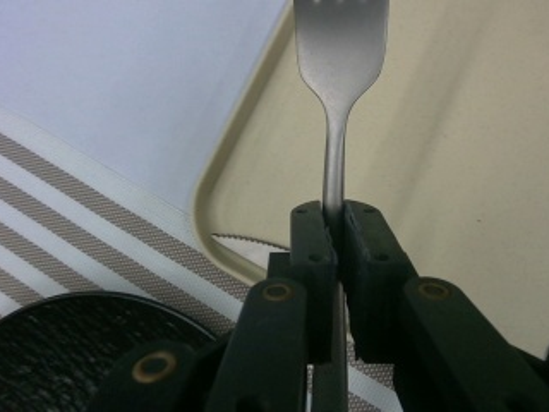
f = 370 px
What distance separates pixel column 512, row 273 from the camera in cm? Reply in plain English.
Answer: Somewhere near 17.4 centimetres.
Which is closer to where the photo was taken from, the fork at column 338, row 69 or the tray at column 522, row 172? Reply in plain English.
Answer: The fork is closer.
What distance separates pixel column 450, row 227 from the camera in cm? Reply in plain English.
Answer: 18.2 centimetres from the camera.
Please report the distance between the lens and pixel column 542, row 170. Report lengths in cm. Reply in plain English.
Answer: It's about 17.4 centimetres away.
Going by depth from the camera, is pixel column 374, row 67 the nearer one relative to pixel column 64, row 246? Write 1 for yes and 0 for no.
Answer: 1
